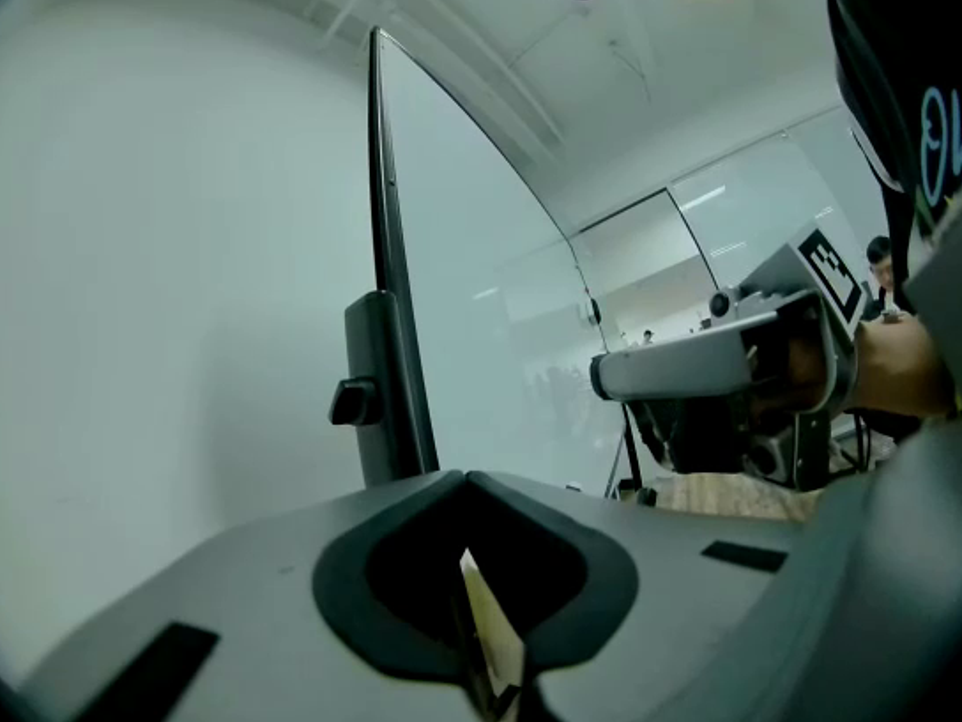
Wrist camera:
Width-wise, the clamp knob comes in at 0.9 in.
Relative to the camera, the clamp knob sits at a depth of 4.5 in.
